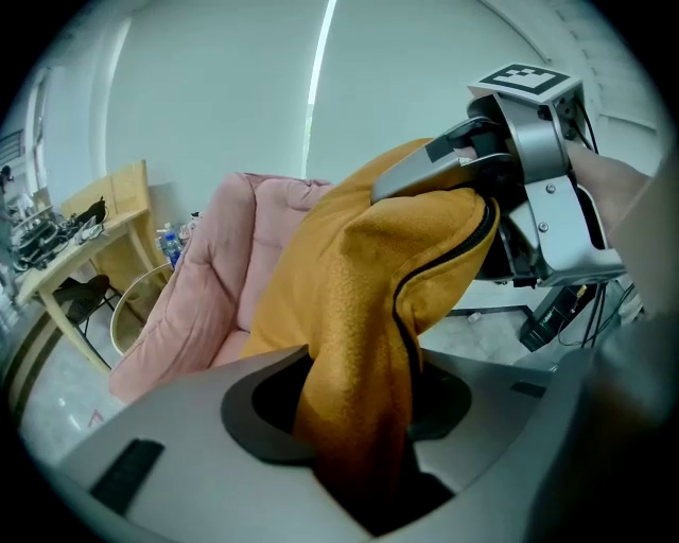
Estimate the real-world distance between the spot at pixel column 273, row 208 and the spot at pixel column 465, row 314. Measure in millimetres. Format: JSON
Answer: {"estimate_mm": 1624}
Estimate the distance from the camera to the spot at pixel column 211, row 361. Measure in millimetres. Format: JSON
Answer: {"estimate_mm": 326}
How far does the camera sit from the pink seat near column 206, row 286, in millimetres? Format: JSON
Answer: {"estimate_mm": 364}
